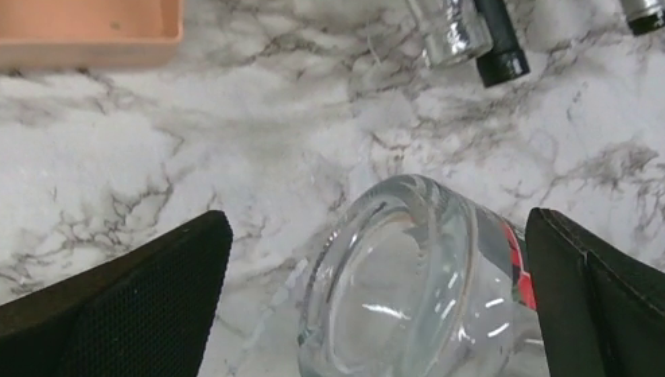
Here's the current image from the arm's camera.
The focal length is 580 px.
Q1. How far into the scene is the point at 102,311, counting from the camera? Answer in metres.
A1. About 0.09 metres.

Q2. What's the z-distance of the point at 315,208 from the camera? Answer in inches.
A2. I'd say 14 inches.

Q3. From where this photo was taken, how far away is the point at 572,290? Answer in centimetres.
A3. I'd estimate 11 centimetres.

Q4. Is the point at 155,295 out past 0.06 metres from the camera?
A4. Yes

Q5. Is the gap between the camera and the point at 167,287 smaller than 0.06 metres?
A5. No

